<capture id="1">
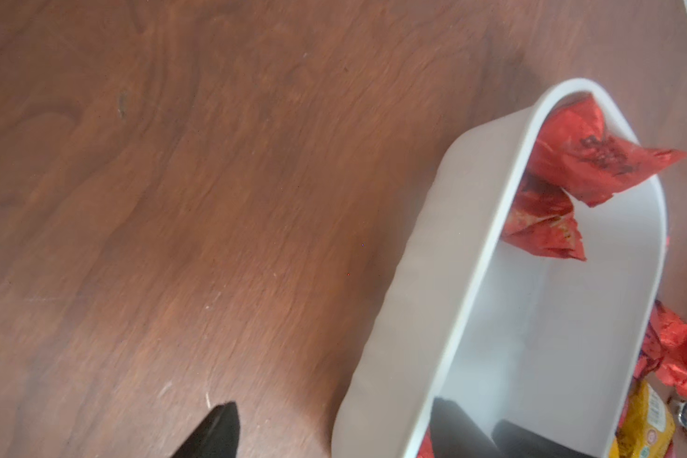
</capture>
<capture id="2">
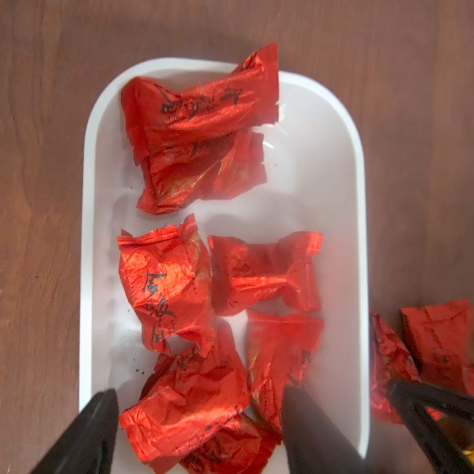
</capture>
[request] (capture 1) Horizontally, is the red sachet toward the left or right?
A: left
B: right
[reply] B: right
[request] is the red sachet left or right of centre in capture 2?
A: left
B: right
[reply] A: left
